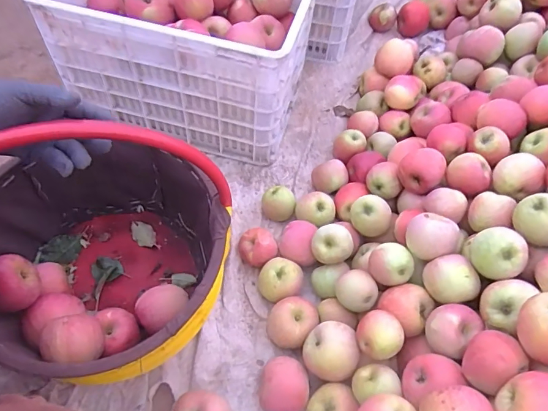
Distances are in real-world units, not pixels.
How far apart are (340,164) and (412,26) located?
700 mm

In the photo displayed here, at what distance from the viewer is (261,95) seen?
2.557 ft

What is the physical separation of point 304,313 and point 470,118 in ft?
1.757

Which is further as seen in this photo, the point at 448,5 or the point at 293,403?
the point at 448,5

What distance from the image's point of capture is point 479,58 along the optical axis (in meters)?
1.051

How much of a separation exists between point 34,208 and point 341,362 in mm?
567

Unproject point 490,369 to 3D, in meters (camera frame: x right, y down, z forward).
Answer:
(0.264, 0.201, 0.502)

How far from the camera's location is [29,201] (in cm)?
69.3

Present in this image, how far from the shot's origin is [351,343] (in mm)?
600

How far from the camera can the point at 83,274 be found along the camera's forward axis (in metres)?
0.731

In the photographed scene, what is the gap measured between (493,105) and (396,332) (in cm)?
51.6

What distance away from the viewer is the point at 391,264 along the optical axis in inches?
25.16

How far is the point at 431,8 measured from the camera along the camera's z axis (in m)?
1.309

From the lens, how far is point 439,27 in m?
1.282

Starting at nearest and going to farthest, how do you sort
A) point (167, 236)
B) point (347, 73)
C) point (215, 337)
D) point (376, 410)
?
1. point (376, 410)
2. point (215, 337)
3. point (167, 236)
4. point (347, 73)

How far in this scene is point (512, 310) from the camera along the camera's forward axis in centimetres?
54.6

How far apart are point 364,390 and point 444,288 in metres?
0.187

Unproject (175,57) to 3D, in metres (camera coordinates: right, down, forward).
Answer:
(-0.176, -0.260, 0.750)

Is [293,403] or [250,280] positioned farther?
[250,280]

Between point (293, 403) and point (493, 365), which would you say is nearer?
point (493, 365)

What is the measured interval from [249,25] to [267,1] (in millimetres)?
100

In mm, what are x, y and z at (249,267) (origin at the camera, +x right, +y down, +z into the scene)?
(-46, 118, 770)

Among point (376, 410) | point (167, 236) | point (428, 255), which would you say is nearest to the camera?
point (376, 410)
